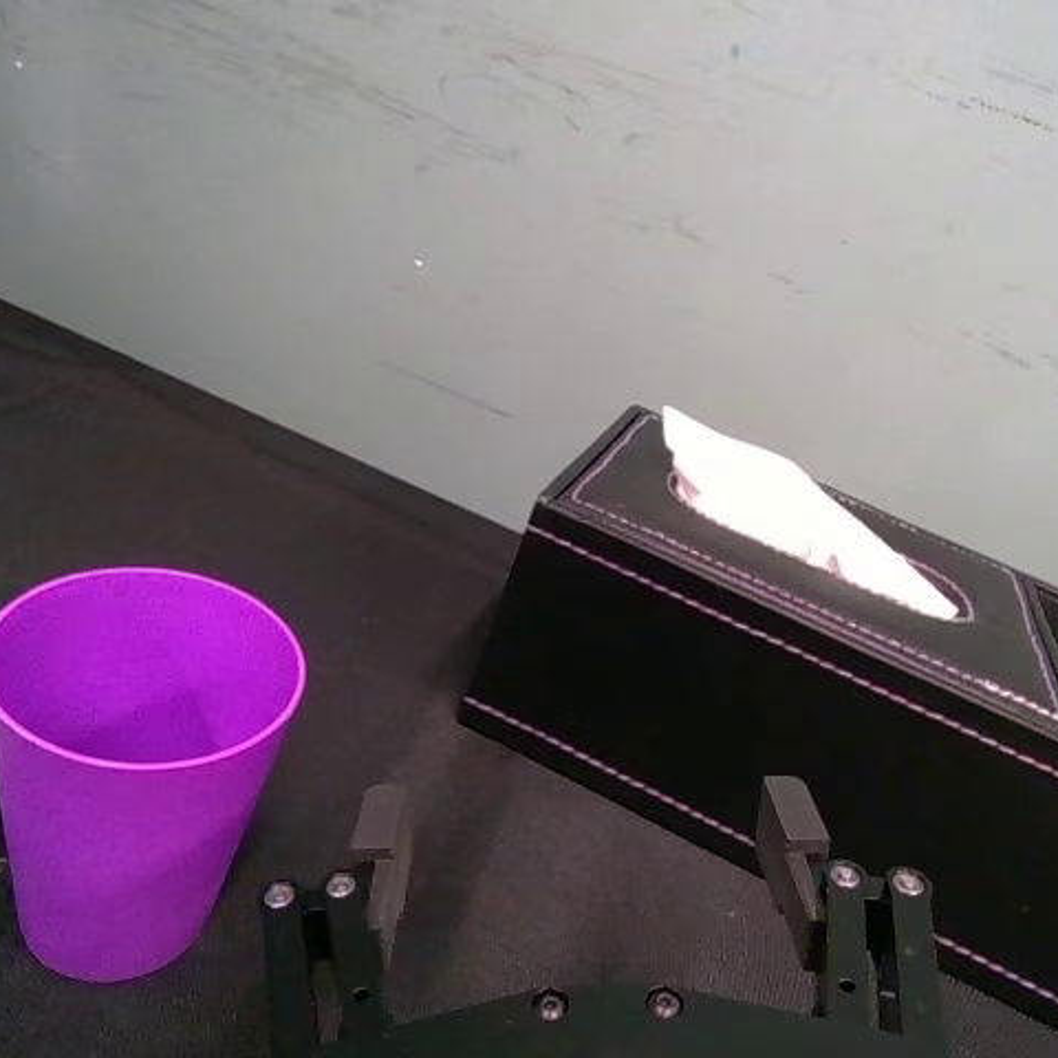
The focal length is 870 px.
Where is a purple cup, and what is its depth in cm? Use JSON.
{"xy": [139, 688], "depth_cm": 21.7}
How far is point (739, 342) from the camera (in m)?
0.621
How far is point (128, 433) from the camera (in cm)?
41.3
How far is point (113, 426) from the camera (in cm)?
41.4
